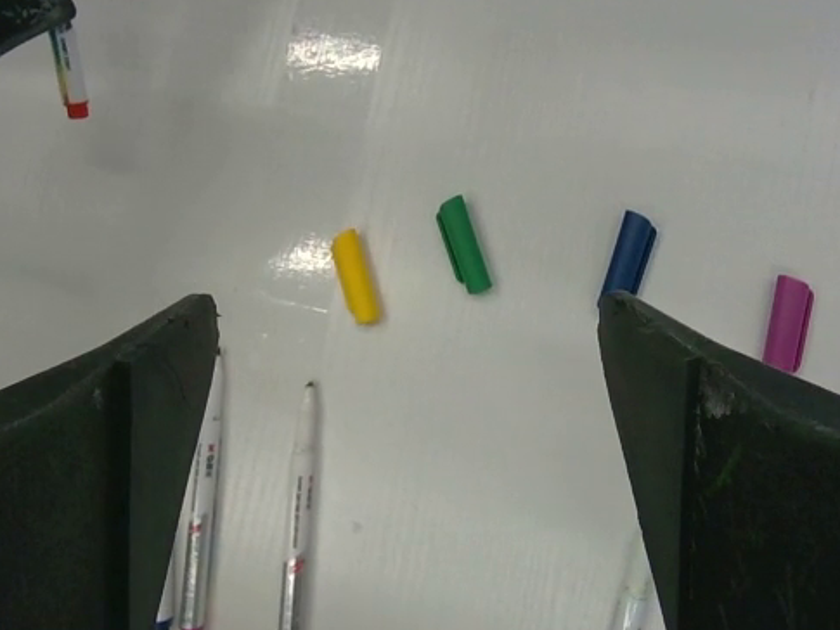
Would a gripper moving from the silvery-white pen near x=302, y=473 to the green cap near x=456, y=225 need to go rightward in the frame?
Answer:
Yes.
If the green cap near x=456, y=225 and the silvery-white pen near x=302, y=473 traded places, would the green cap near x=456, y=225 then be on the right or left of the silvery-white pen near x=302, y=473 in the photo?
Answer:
Left.
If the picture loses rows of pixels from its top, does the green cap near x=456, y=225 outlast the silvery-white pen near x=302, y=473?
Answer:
No.
